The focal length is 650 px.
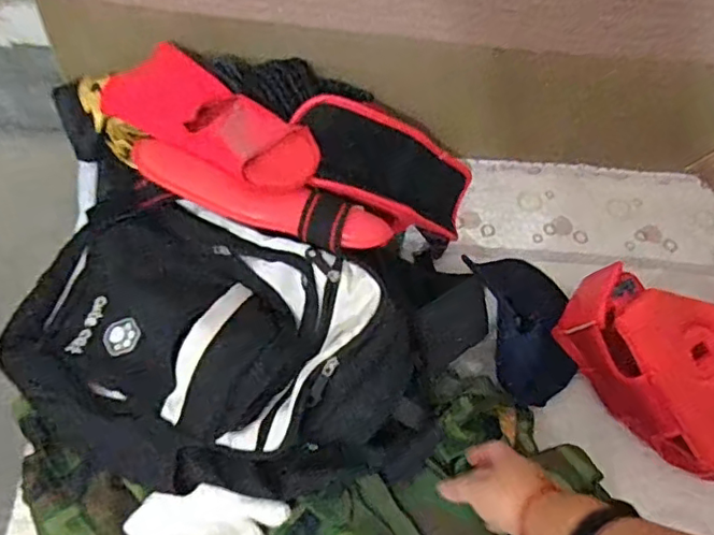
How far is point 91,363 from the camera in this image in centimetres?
73.9

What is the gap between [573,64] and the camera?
1086 millimetres

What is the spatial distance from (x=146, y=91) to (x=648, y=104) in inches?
30.21

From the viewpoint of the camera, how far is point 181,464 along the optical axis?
0.713 meters

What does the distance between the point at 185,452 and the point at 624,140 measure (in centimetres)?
87.3

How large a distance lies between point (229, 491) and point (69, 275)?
310 mm

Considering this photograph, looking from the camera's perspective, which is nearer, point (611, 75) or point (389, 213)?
point (389, 213)

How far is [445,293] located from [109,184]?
0.478 metres

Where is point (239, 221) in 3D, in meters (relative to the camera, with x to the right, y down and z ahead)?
(-0.132, -0.051, 0.751)

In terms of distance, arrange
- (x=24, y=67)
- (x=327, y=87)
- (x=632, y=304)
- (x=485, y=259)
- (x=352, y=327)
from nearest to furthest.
(x=352, y=327) < (x=632, y=304) < (x=327, y=87) < (x=485, y=259) < (x=24, y=67)

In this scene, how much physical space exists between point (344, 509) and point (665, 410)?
41.2cm

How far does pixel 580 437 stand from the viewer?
866 mm

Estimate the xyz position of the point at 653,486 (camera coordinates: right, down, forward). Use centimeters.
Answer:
(40.4, 29.8, 83.9)

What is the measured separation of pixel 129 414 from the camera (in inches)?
28.47

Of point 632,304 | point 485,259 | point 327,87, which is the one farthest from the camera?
point 485,259

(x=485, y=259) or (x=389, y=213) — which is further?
(x=485, y=259)

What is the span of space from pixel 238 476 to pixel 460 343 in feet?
0.982

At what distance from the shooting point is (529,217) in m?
1.026

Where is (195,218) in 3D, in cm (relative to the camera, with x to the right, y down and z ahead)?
(-19.2, -5.8, 79.8)

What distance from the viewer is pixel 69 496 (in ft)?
2.455

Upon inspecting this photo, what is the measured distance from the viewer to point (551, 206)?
103.8 cm

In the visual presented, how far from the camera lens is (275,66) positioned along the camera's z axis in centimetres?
86.7

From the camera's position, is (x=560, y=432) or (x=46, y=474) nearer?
(x=46, y=474)
